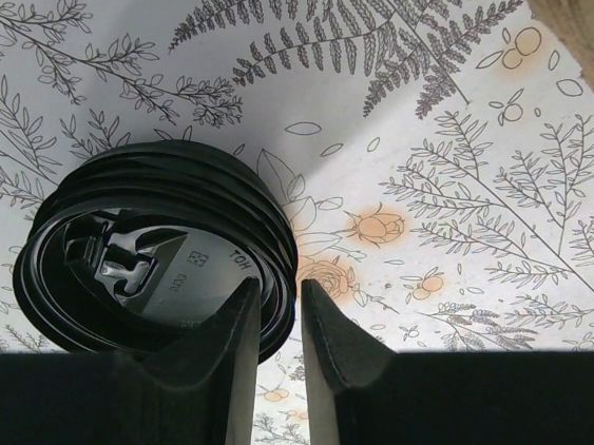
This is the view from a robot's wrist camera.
How far from the camera would you say the spot at column 222, row 288 is? I need it in centimeters. Number only. Answer: 17.1
Depth order question: does the spot at column 448, row 221 come after the spot at column 375, row 110 going away from the camera? Answer: yes
Tell me if the spot at column 307, row 64 is nearer to the camera than 6 cm. Answer: no
From where the camera is, is the spot at column 123, row 15 the more distant one compared to the spot at column 428, row 239? Answer: no
How far is the spot at column 276, row 163 from me, looking through this camera? I need it in centimeters. Number only. Answer: 16.8
